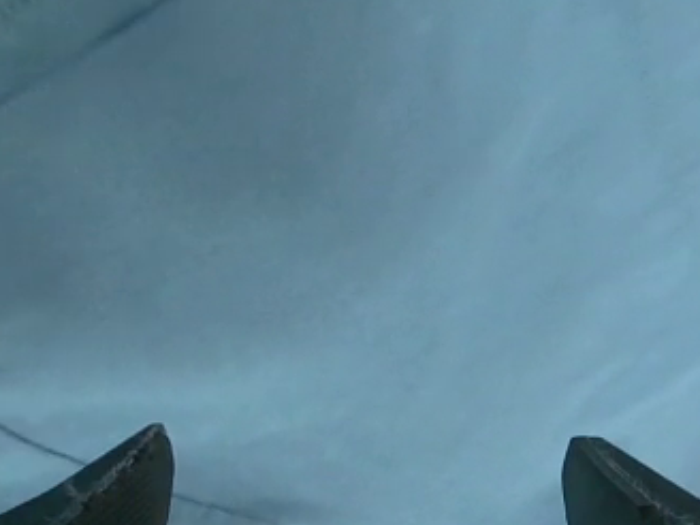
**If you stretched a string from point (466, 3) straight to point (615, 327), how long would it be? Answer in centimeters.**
11.6

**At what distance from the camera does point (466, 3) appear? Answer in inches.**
7.5

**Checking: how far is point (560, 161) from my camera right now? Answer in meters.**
0.220

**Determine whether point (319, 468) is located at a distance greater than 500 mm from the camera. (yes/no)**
no

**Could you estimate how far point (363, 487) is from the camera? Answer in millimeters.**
237

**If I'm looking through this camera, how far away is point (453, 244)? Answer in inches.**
8.5

